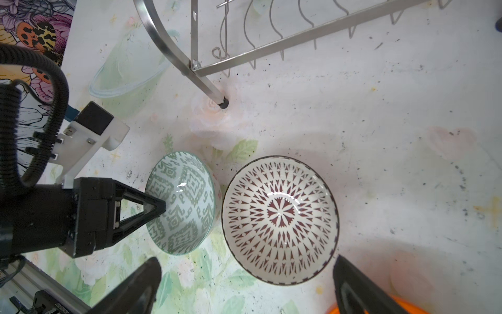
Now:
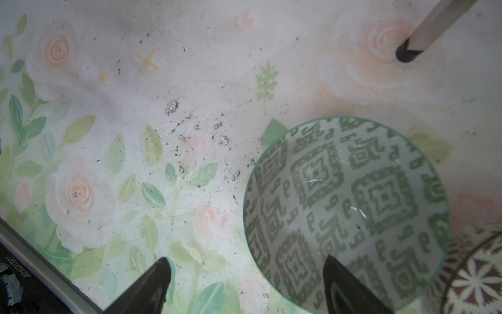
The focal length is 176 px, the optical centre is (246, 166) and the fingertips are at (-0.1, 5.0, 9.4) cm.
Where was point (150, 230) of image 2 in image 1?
[128, 252]
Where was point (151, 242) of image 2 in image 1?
[129, 260]
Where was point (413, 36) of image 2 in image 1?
[224, 95]
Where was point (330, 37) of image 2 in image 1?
[190, 110]
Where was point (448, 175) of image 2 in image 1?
[260, 155]
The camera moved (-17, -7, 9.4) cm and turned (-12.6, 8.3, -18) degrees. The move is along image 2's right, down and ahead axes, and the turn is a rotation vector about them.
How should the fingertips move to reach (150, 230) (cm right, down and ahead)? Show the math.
Match in image 1: (128, 252)
Lens distortion: small
Without the rotation = (128, 252) rotated by (12.6, -8.3, 18) degrees = (79, 170)
Parallax in x = 79 - 150 = -71 px
Pixels from centre = 79 - 246 = -167 px
Depth = (focal length * move right - pixels from centre * move ahead) / parallax = (176 * (-17) - (-167) * 9.4) / (-71) = (-2992 - (-1569.8)) / (-71) = -1422.2 / (-71) = 20.0 cm
Right of the camera: about -10.8 cm
Down from the camera: about 6.8 cm
Offset = (right, down, depth) - fingertips = (-10.8, 6.8, 20.0) - (-0.1, 5.0, 9.4) = (-10.7, 1.8, 10.6) cm
Would closing now pinch that exact spot? no
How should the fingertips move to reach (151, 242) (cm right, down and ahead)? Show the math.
Match in image 1: (129, 260)
Lens distortion: small
Without the rotation = (129, 260) rotated by (12.6, -8.3, 18) degrees = (79, 178)
Parallax in x = 79 - 151 = -72 px
Pixels from centre = 79 - 246 = -167 px
Depth = (focal length * move right - pixels from centre * move ahead) / parallax = (176 * (-17) - (-167) * 9.4) / (-72) = (-2992 - (-1569.8)) / (-72) = -1422.2 / (-72) = 19.8 cm
Right of the camera: about -10.7 cm
Down from the camera: about 8.0 cm
Offset = (right, down, depth) - fingertips = (-10.7, 8.0, 19.8) - (-0.1, 5.0, 9.4) = (-10.6, 3.0, 10.4) cm
Would closing now pinch that exact spot? no
